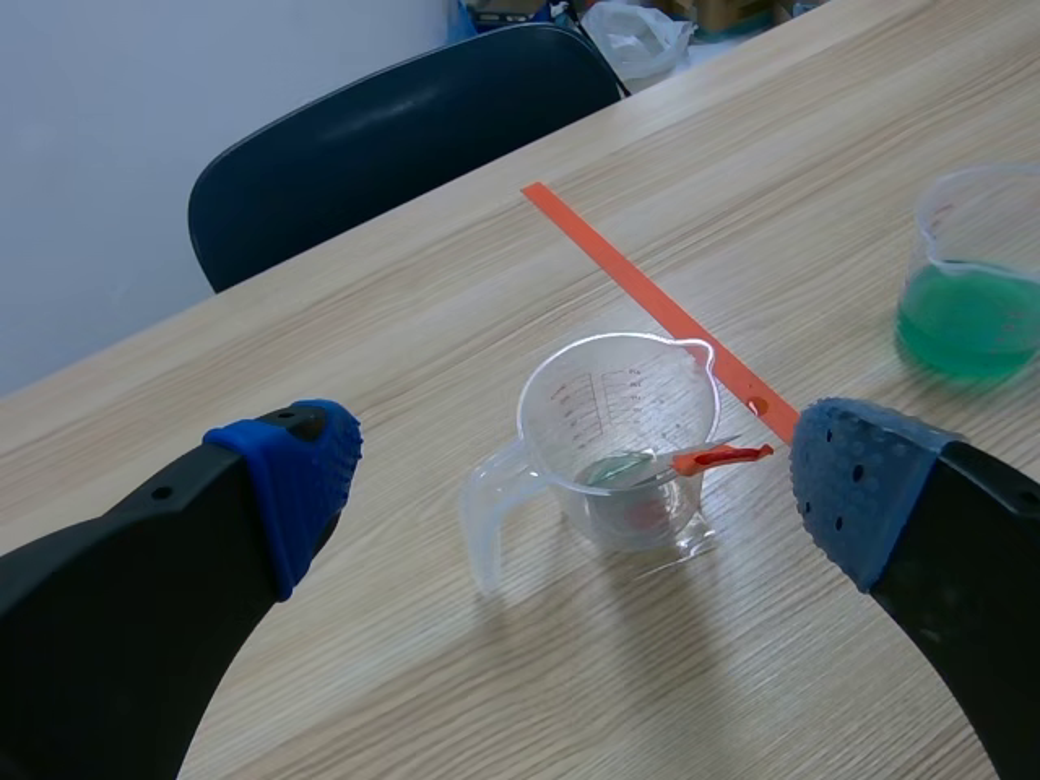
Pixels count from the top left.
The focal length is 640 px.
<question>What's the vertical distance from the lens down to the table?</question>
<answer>About 0.322 m.</answer>
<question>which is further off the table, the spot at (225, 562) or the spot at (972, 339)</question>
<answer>The spot at (225, 562).</answer>
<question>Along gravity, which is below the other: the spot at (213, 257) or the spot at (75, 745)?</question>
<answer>The spot at (213, 257).</answer>
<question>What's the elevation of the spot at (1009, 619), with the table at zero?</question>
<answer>About 0.238 m.</answer>
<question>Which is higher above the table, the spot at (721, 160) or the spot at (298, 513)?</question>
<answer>The spot at (298, 513).</answer>
